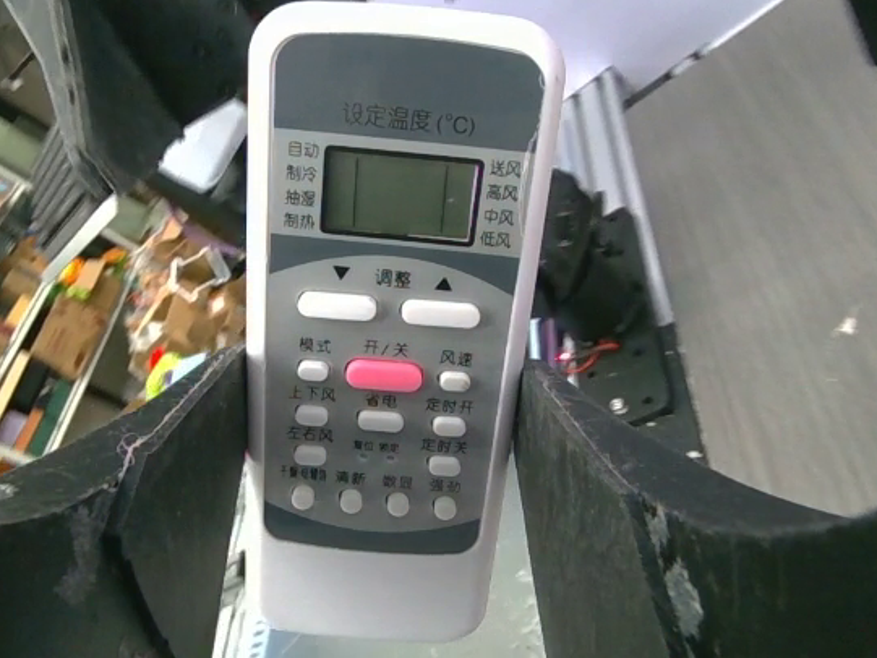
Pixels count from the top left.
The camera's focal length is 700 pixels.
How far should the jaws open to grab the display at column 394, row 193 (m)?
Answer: Just about 0.014 m.
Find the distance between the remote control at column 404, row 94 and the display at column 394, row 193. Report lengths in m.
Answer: roughly 0.017 m
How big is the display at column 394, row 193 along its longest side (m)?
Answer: About 0.027 m.
